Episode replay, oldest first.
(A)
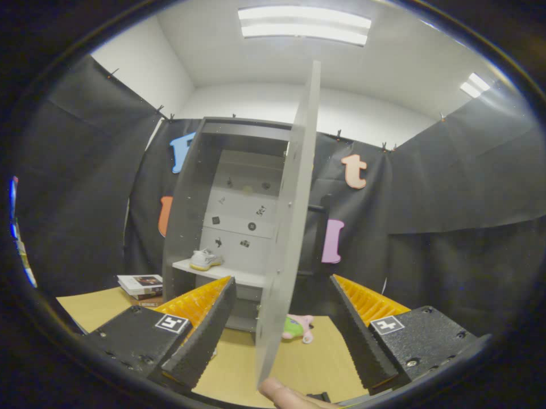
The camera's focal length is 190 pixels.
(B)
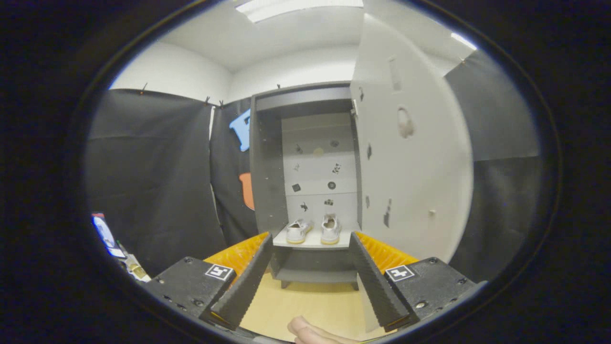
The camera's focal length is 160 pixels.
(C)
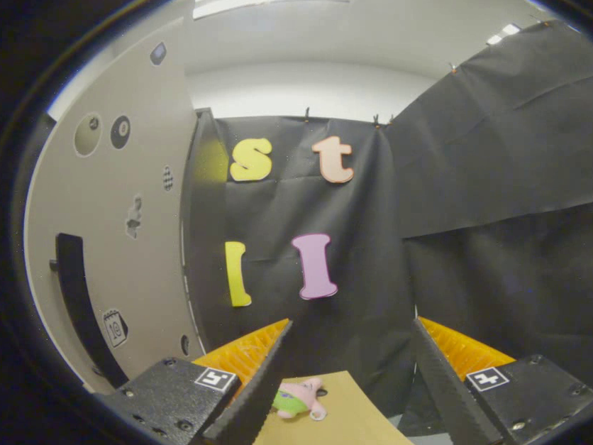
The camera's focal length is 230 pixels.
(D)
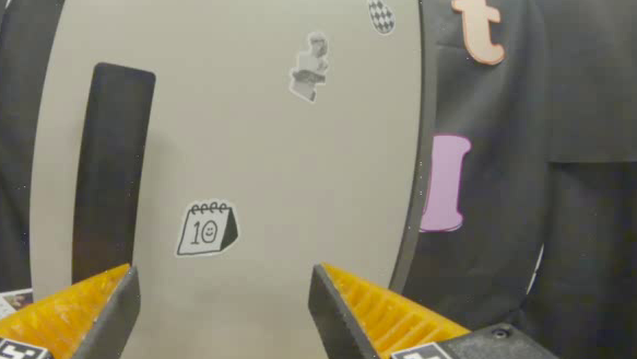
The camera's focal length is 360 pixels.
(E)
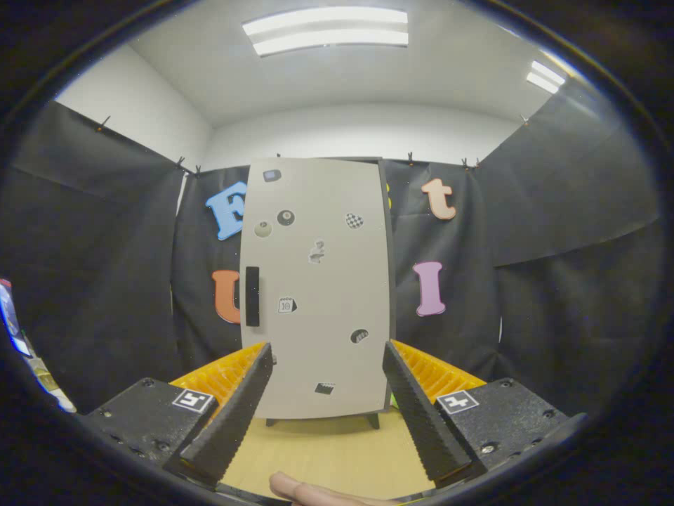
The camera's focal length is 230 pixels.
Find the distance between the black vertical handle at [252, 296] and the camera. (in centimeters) 47.1 cm
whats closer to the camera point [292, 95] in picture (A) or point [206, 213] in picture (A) point [206, 213] in picture (A)
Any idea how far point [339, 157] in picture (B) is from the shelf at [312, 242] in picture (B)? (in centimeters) 44.9 cm
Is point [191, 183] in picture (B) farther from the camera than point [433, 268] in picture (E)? no
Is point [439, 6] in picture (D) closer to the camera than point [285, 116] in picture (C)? yes
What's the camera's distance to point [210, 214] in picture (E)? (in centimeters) 116.5 cm
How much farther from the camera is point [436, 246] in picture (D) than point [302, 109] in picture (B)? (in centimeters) 44.1 cm
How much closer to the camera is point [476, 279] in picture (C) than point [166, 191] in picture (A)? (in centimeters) 48.9 cm
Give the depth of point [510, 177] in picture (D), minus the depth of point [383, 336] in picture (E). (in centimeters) 50.4 cm
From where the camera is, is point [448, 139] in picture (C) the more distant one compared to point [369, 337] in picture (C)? no
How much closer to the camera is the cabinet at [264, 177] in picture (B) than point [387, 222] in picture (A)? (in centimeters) 50.4 cm
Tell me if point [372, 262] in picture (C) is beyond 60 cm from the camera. yes
